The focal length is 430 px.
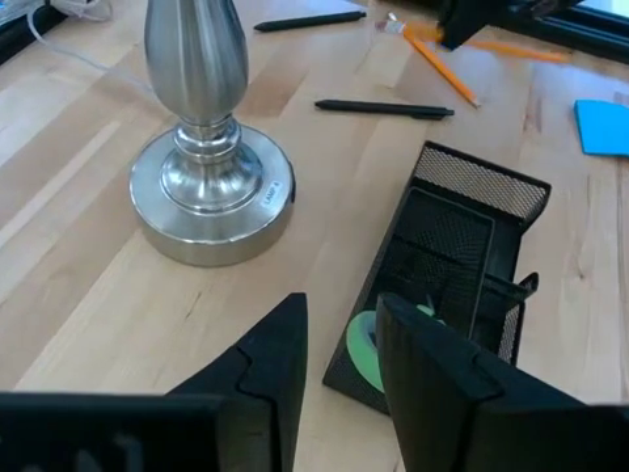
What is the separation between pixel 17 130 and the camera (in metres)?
0.371

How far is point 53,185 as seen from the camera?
34.2 centimetres

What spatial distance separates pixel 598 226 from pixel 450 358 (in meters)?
0.396

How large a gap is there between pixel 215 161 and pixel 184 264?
0.083 m

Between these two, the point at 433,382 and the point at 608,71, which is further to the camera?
the point at 608,71

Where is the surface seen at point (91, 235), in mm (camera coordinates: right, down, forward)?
(-174, -1, 320)

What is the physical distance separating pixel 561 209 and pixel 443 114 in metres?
0.145

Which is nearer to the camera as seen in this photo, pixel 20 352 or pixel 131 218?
pixel 20 352

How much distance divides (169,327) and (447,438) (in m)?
0.256

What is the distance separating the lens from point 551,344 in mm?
320

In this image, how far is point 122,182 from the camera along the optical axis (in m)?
0.353

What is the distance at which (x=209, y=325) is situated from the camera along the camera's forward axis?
294 millimetres

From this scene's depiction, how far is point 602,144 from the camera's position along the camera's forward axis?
1.462 ft

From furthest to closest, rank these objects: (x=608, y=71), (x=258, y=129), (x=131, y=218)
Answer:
(x=608, y=71)
(x=258, y=129)
(x=131, y=218)

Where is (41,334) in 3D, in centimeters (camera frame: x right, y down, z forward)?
(-18.4, 6.6, 27.3)

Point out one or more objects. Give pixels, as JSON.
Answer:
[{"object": "black mesh organizer", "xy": [454, 249]}]

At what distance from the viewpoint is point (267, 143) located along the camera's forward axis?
13.78 inches

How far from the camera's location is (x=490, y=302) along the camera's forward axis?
0.307 metres
